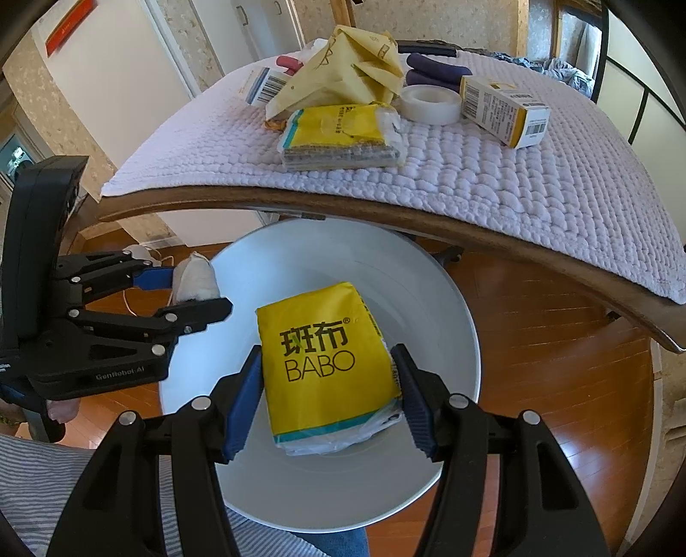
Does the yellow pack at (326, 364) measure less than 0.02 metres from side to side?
No.
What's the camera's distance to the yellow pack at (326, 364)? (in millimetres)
105 millimetres.
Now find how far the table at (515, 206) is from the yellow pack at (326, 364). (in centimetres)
12.6 centimetres.
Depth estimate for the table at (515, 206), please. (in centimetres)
11.2 centimetres.
